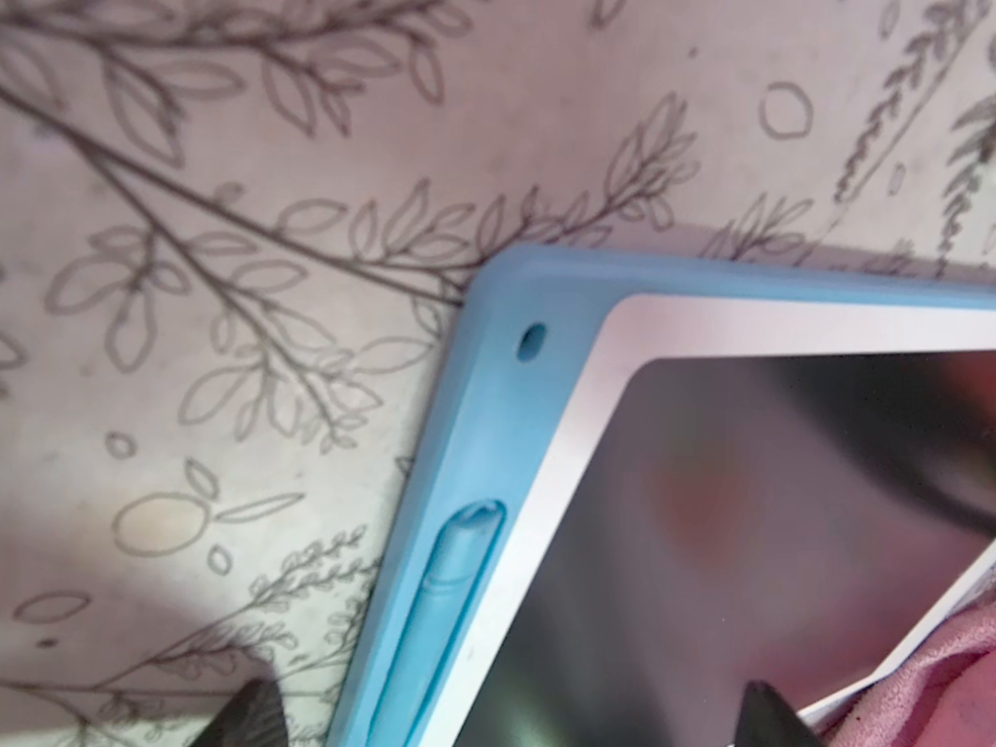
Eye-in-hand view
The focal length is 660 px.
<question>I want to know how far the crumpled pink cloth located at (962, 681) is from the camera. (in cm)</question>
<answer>34.8</answer>
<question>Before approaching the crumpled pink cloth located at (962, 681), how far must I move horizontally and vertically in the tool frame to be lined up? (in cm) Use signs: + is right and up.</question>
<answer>[23.1, -22.5]</answer>
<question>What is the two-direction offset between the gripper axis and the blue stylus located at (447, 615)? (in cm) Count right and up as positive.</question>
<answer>[-1.1, 0.7]</answer>
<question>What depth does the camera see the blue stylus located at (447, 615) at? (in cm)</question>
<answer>9.9</answer>
